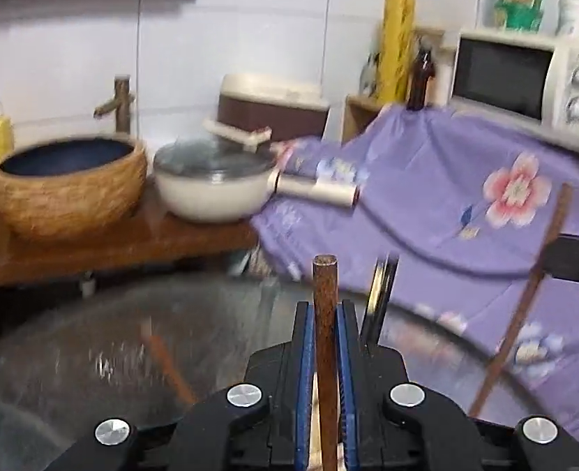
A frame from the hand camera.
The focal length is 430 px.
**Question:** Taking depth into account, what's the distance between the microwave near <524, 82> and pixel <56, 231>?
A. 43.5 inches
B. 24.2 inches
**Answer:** A.

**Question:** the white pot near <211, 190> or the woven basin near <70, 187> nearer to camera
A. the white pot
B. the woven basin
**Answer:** B.

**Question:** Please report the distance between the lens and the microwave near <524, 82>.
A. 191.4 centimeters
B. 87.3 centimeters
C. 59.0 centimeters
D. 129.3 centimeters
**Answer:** B.

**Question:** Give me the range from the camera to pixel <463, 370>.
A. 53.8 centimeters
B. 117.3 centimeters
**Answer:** A.

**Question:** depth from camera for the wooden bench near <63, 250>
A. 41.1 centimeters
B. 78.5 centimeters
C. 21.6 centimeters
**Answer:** B.

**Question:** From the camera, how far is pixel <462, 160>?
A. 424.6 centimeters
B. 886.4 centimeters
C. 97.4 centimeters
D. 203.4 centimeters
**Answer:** C.

